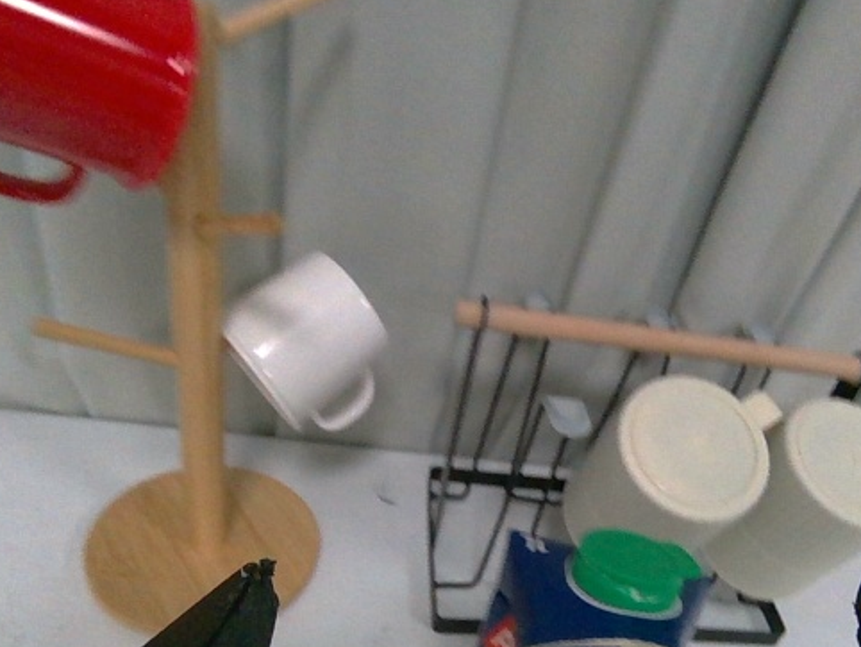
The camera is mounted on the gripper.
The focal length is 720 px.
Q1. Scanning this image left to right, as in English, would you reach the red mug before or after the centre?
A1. Before.

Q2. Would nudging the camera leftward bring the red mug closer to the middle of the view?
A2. Yes.

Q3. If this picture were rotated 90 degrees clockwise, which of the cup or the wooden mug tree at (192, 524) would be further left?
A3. The wooden mug tree.

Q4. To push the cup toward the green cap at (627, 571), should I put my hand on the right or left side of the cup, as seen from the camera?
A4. Left.

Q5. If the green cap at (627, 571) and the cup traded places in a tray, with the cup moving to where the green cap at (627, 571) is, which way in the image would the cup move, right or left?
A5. Right.

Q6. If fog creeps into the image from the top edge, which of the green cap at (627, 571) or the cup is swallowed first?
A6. The cup.

